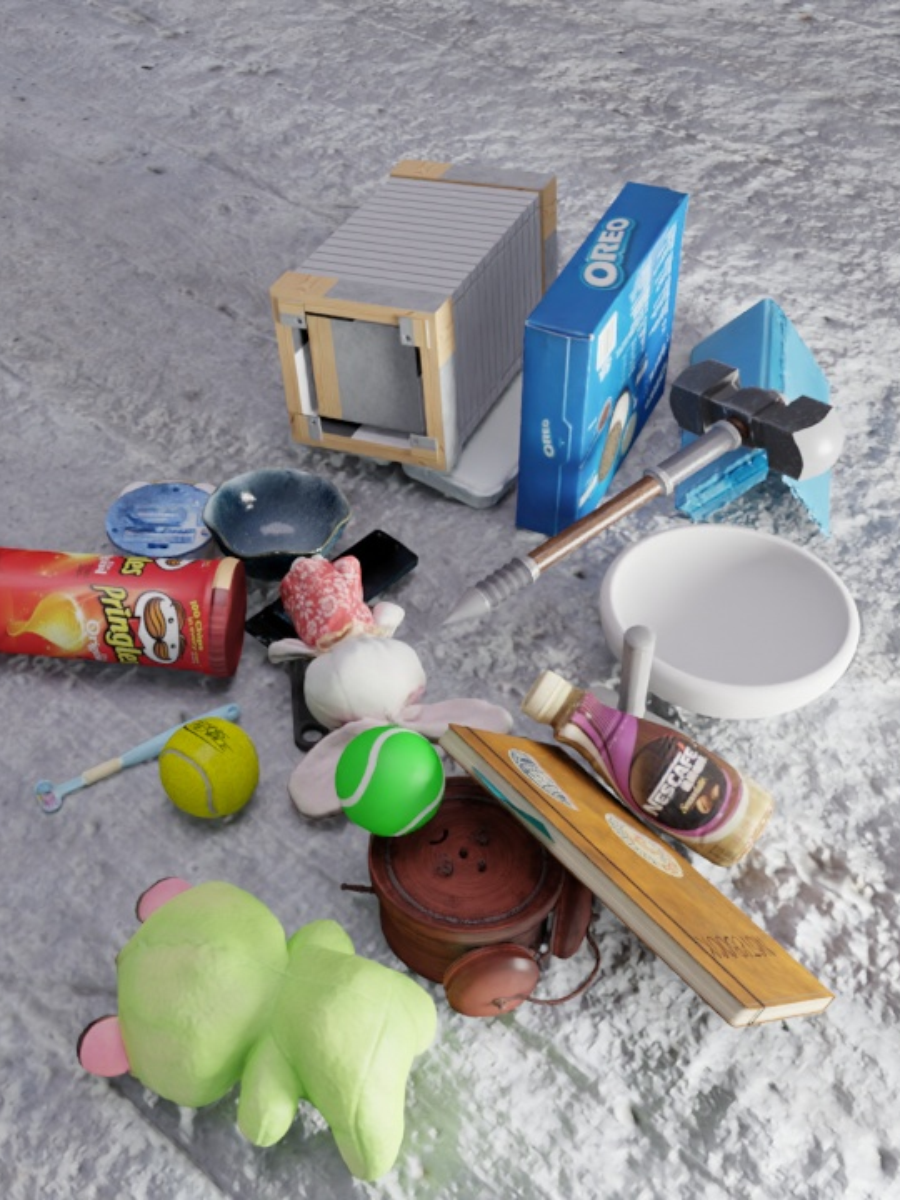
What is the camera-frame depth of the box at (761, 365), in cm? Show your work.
Edges: (764, 298), (824, 534)
Actual size across the view ~ 20.4 cm
Size in pixels = sqrt((824 - 764)**2 + (534 - 298)**2) = 244 px
Focal length ~ 1530 px
Depth = focal length * actual size / size in pixels = 1530 * 20.4 / 244 = 127.9 cm
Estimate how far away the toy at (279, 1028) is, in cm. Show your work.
Edges: (117, 958), (408, 1081)
Actual size across the view ~ 17.8 cm
Size in pixels = sqrt((408 - 117)**2 + (1081 - 958)**2) = 316 px
Depth = focal length * actual size / size in pixels = 1530 * 17.8 / 316 = 86.2 cm
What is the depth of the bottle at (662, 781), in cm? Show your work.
Edges: (527, 693), (758, 837)
Actual size across the view ~ 17.4 cm
Size in pixels = sqrt((758 - 527)**2 + (837 - 693)**2) = 272 px
Depth = focal length * actual size / size in pixels = 1530 * 17.4 / 272 = 97.9 cm
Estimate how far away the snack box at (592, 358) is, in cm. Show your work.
Edges: (618, 195), (576, 520)
Actual size across the view ~ 26.3 cm
Size in pixels = sqrt((618 - 576)**2 + (520 - 195)**2) = 328 px
Depth = focal length * actual size / size in pixels = 1530 * 26.3 / 328 = 122.7 cm
